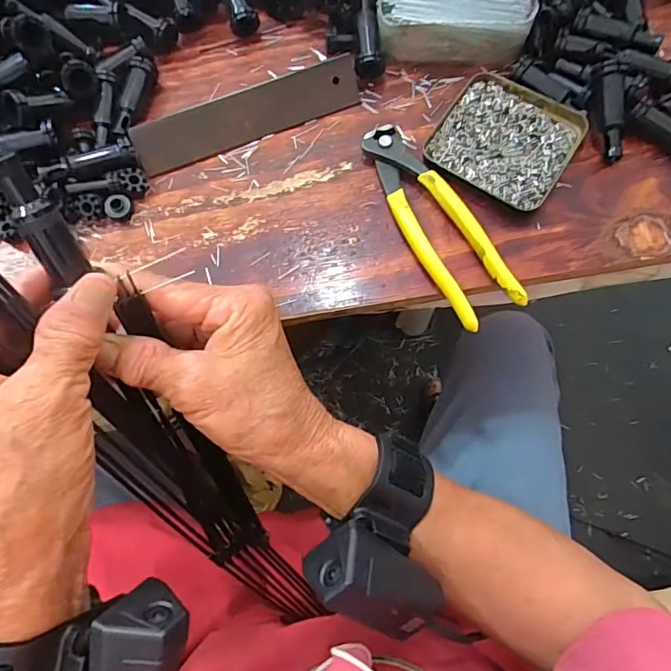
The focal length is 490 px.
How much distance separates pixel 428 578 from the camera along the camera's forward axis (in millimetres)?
247

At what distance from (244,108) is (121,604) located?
329 mm

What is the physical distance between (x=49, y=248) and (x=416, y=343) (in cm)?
89.1

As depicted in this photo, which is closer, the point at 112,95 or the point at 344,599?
the point at 344,599

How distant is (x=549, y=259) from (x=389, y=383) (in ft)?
2.30

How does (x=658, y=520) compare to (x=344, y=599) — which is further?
(x=658, y=520)

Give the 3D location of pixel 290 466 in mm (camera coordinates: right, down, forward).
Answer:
(-22, 64, 242)

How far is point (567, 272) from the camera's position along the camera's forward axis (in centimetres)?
33.9

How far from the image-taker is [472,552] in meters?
0.26

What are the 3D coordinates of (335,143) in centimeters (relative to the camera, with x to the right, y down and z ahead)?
(0.0, -14.8, 38.2)

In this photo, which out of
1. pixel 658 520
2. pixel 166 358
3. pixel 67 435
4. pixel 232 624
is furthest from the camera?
pixel 658 520

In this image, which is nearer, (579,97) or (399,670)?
(399,670)

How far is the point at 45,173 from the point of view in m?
0.35

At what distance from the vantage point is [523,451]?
46.8 cm

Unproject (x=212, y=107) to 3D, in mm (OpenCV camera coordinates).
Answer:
(-91, -170, 367)

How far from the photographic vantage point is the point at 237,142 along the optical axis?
381 mm

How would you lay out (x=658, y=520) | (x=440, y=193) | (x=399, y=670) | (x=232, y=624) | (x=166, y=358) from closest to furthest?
(x=166, y=358)
(x=399, y=670)
(x=440, y=193)
(x=232, y=624)
(x=658, y=520)

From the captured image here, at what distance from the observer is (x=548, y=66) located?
37.6 cm

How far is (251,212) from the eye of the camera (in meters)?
0.37

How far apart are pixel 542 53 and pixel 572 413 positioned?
79.8 centimetres

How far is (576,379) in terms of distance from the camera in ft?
3.38

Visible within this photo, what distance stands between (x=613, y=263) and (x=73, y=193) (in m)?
0.39

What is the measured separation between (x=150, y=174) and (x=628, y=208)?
0.35 metres
